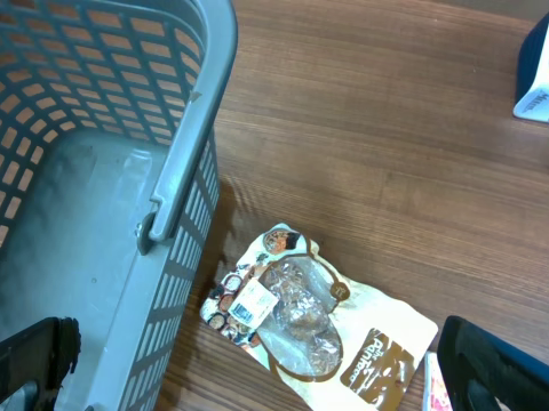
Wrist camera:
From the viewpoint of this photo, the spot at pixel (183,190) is 0.18 m away.
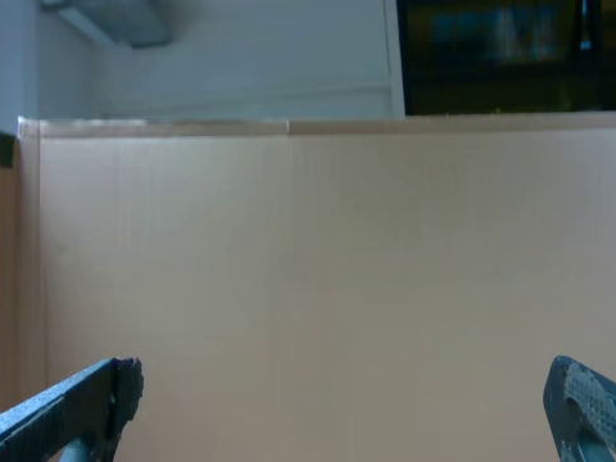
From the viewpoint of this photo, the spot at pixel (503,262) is 0.80 m away.
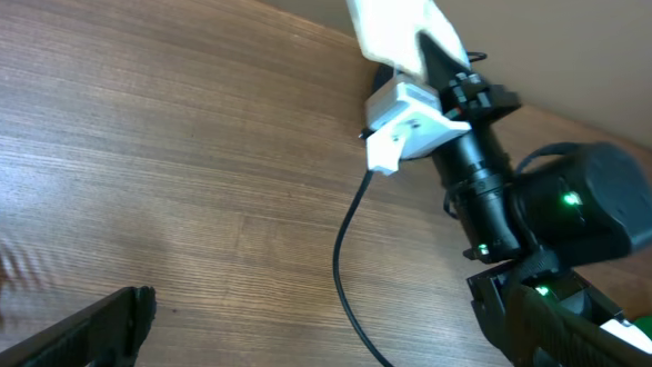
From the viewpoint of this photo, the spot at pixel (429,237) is 0.47 m away.
